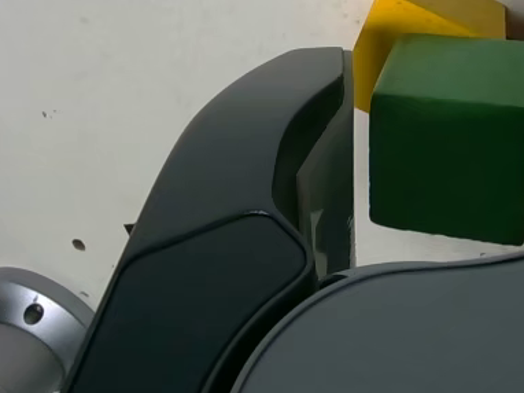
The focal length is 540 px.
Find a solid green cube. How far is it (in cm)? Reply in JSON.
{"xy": [457, 103], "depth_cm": 11.6}
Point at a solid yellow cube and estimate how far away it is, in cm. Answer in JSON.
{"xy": [417, 0], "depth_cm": 15.1}
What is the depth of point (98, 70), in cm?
24.5
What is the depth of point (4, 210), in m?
0.32
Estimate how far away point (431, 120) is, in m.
0.12
